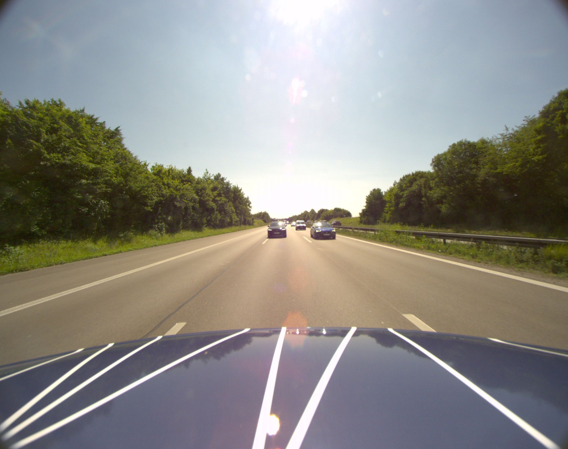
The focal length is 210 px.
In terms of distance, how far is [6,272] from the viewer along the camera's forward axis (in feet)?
25.8

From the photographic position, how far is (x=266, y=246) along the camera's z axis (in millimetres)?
14305

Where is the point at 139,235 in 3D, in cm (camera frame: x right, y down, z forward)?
(-1361, 98, 1942)

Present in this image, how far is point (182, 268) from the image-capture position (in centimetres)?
798

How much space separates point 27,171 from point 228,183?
39.5 m

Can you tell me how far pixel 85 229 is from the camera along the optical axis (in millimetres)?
14527

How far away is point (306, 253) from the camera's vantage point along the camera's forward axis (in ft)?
34.3

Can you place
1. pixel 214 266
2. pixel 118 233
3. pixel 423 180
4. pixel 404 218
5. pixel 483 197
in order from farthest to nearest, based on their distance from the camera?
pixel 404 218 > pixel 423 180 > pixel 483 197 > pixel 118 233 > pixel 214 266

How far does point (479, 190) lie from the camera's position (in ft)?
110

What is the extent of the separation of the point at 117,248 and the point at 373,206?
71.9 m

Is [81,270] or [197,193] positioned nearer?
[81,270]

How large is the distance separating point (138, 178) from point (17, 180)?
7427 millimetres

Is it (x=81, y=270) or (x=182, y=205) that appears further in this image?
(x=182, y=205)

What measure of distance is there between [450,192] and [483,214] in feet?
18.1

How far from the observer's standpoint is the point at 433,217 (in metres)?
40.5

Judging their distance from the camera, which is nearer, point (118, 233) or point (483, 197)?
point (118, 233)

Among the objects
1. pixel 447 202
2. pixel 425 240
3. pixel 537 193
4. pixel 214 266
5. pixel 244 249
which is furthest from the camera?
pixel 447 202

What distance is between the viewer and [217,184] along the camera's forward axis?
152ft

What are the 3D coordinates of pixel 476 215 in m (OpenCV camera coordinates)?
(30.96, -1.42, 33.23)

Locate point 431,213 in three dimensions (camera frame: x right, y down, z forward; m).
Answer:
(28.93, -2.13, 40.53)

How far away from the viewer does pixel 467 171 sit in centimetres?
3152

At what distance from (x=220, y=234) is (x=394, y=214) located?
49735 millimetres

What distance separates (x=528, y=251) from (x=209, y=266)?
10.7m
